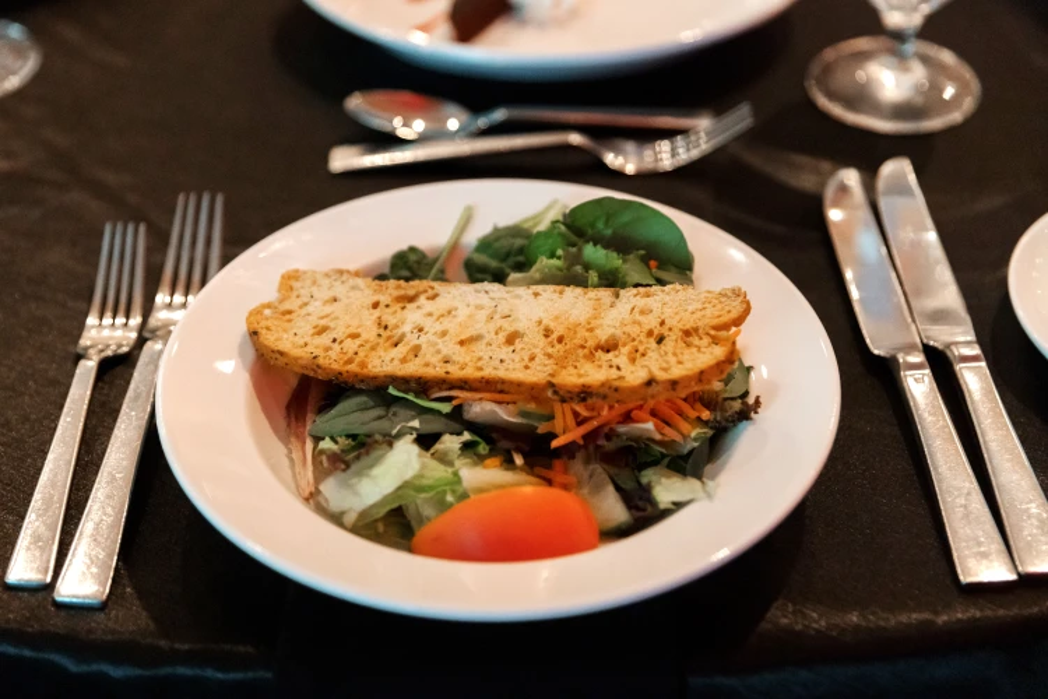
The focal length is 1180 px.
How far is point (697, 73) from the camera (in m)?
0.670
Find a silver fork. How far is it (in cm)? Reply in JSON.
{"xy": [604, 148], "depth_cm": 61.0}
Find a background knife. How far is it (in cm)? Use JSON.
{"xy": [913, 379], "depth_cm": 46.4}
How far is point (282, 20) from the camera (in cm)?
73.4
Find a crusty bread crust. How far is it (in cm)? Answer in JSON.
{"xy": [499, 337], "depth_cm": 44.4}
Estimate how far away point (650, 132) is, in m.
0.625
